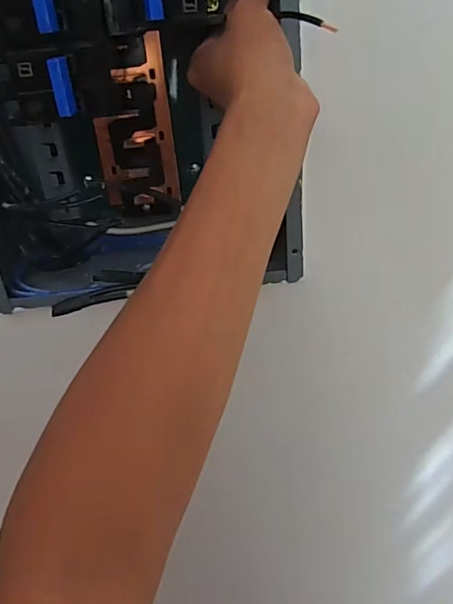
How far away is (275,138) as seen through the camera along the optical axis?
262 millimetres

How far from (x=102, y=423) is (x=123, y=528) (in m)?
0.04

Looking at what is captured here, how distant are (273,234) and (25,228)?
0.818ft

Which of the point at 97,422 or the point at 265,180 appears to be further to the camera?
the point at 265,180

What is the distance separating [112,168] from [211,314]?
218 mm

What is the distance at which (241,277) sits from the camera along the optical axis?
0.26 metres

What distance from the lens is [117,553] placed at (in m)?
0.22

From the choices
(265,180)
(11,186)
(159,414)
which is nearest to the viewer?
(159,414)

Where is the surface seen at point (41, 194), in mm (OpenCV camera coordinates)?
(-157, -92, 408)

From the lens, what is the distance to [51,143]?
15.12 inches

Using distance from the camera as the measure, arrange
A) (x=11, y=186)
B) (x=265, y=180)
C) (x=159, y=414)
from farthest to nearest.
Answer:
(x=11, y=186), (x=265, y=180), (x=159, y=414)

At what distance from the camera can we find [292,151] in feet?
0.89

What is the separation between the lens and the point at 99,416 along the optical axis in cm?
23.5

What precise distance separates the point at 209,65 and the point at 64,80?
0.09 m

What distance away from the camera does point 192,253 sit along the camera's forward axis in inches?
9.87

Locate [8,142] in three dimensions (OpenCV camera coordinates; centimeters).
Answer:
(-17.5, -12.7, 37.6)

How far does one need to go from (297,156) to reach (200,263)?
0.09m

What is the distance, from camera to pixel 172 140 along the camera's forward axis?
399 mm

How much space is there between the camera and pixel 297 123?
0.895ft

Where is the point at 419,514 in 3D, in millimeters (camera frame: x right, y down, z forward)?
(218, 235, 628)

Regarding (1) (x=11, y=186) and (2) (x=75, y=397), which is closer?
(2) (x=75, y=397)

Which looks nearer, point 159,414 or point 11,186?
point 159,414

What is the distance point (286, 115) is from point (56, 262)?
0.850ft
